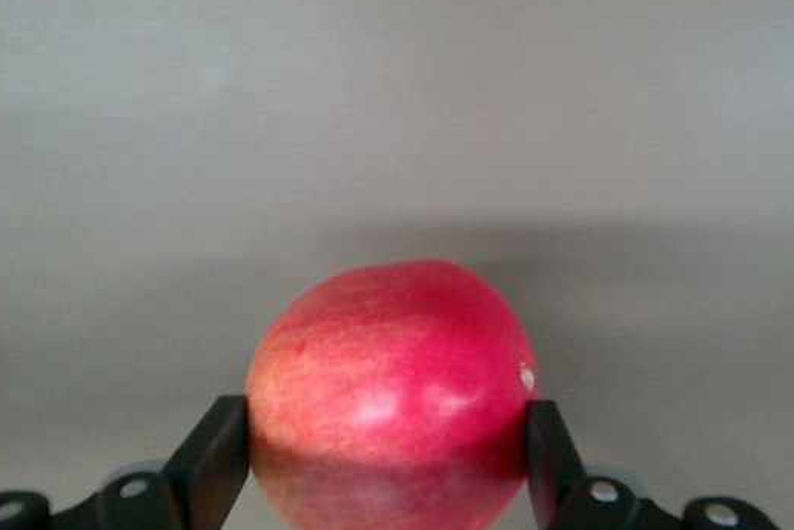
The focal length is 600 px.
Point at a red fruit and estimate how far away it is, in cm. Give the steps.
Pixel: (390, 383)
Edge pixels: (251, 421), (527, 401)
Size in pixels = √((527 − 251)² + (421 − 401)²) = 277 px
Physical size ≈ 6.6 cm
Distance from the camera = focal length × physical size ÷ size in pixels = 600 × 6.6 ÷ 277 = 14.3 cm
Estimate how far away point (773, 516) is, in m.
0.302
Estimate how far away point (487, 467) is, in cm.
13.4
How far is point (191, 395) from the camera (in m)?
0.278
